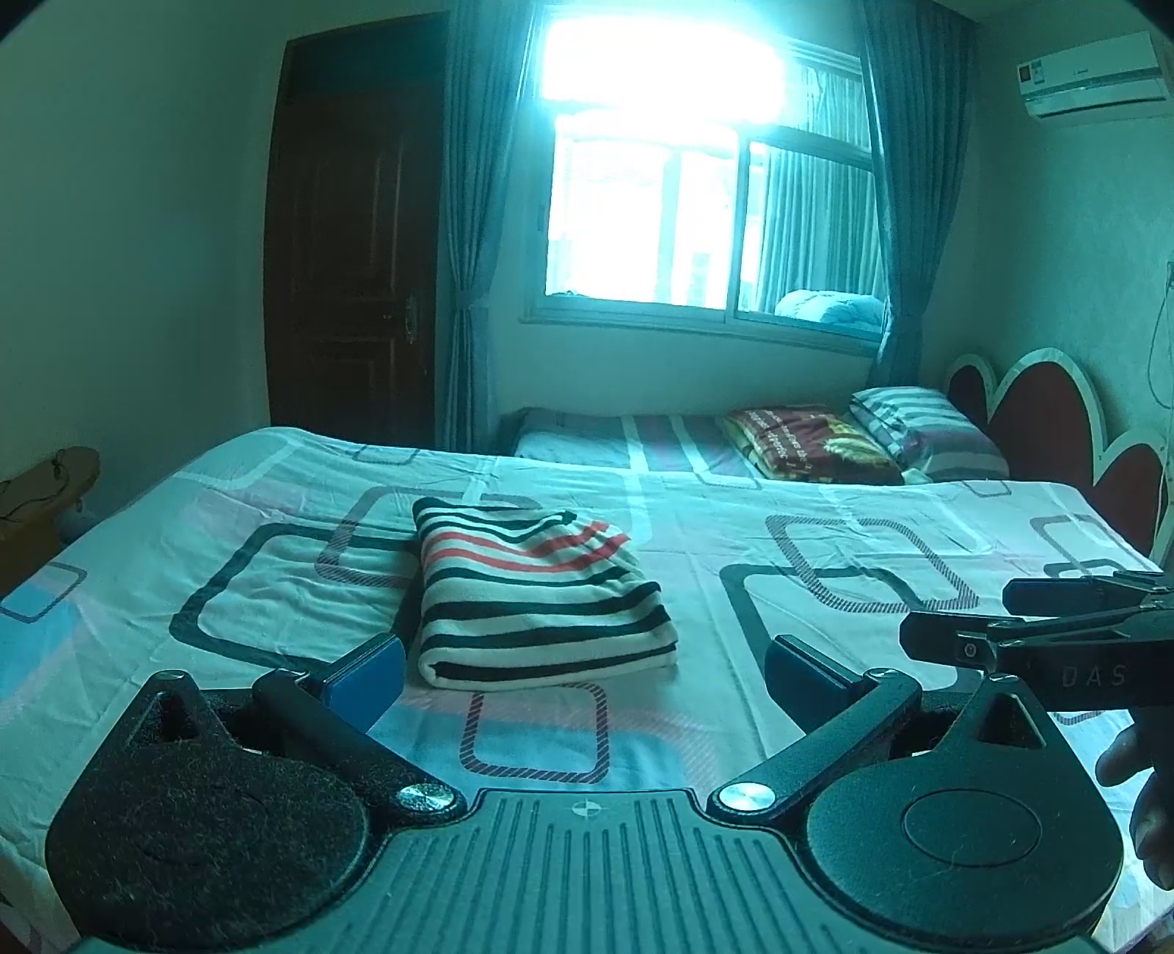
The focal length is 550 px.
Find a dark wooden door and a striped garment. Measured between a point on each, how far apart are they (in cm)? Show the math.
Dark wooden door: at (359, 249), depth ≈ 189.3 cm
Striped garment: at (535, 594), depth ≈ 49.5 cm
Difference across the image ≈ 142.3 cm
Depth difference = 189.3 − 49.5 = 139.8 cm
Total distance = √(difference across the image² + depth difference²) = √(142.3² + 139.8²) = 199.5 cm
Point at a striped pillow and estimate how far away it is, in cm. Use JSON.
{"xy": [925, 429], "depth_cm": 168.3}
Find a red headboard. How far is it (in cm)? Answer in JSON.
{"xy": [1048, 418], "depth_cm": 151.1}
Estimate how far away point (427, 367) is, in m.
2.102
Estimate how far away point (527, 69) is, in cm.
161.8
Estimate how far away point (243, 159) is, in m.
1.536
